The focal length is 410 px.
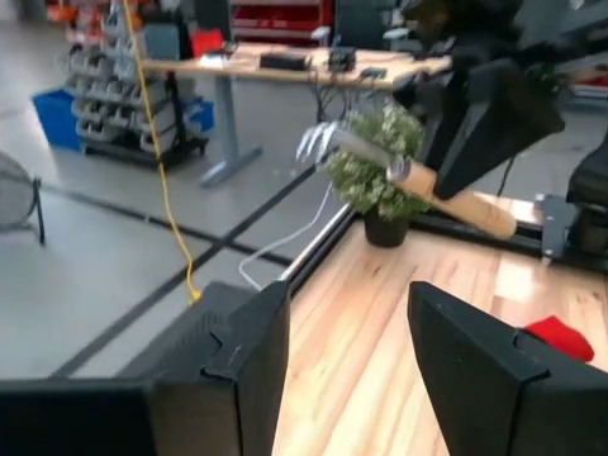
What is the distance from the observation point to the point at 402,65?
2.158 metres

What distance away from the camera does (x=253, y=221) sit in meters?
2.415

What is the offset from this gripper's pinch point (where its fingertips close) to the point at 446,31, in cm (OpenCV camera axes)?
(7.8, -14.6, 15.0)

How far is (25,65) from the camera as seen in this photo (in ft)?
16.640

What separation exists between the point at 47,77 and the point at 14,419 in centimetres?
571.3

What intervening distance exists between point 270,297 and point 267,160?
10.222 feet

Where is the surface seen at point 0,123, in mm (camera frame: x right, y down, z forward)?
(-2851, -982, 3903)

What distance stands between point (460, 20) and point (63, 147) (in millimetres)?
3905

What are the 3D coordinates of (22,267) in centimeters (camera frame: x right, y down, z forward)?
(-143.2, 20.3, 210.3)

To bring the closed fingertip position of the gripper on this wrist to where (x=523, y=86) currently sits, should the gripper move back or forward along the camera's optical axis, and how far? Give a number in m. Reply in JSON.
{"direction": "forward", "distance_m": 0.105}

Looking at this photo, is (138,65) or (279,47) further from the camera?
(279,47)

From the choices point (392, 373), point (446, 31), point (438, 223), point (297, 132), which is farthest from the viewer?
point (297, 132)

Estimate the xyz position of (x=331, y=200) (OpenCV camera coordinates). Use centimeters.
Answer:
(17.3, -17.1, 258.7)

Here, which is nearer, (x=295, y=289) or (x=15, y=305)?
(x=295, y=289)

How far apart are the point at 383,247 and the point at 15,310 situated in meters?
1.853

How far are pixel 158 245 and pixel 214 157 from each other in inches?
46.56

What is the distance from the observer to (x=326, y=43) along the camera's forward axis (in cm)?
359.1

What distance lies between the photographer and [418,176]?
240 mm

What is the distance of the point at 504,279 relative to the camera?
0.586m

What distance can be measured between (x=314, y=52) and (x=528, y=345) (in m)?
2.452

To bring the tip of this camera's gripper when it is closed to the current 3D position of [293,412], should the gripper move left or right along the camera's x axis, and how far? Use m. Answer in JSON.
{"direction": "left", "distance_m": 0.024}

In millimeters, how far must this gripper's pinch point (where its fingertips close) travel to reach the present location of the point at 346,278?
501

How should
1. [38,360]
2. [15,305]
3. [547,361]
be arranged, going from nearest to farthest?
1. [547,361]
2. [38,360]
3. [15,305]

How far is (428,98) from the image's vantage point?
0.270 metres

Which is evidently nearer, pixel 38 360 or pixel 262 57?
pixel 38 360

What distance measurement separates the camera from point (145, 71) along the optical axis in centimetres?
255.7

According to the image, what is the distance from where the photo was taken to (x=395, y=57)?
2.315 meters
